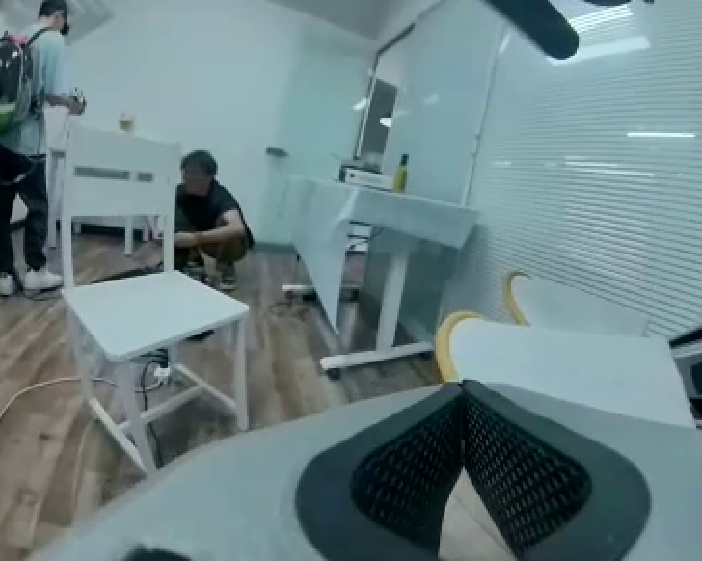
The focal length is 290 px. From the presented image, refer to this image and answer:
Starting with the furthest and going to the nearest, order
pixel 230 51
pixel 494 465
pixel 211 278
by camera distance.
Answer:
pixel 230 51, pixel 211 278, pixel 494 465

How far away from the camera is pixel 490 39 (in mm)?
1059

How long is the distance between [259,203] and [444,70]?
6.684 feet

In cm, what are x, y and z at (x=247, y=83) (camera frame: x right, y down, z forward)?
(-105.1, -172.6, 240.4)

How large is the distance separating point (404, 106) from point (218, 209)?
4.688 feet

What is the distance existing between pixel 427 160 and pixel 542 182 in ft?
2.743

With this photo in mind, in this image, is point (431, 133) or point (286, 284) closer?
point (431, 133)

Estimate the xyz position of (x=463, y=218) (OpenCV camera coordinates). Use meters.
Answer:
(0.454, -0.252, 1.112)

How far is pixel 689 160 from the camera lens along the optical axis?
0.378 m

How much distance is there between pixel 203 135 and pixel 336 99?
4.233ft

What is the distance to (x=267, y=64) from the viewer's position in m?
2.384

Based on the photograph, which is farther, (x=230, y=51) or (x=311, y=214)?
(x=230, y=51)

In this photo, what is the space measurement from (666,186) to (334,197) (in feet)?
3.557

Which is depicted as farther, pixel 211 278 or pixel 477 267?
pixel 211 278

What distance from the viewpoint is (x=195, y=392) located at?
3.265ft

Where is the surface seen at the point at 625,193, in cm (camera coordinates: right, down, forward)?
(78.2, -24.3, 57.1)

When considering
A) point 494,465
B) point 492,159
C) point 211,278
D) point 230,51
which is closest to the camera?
point 494,465

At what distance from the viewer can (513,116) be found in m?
0.966

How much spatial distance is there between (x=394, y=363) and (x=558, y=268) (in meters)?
0.874

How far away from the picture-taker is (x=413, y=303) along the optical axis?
168.9 centimetres

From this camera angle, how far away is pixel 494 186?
42.93 inches

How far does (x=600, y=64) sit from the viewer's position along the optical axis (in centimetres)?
57.3

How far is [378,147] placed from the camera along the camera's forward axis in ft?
9.250
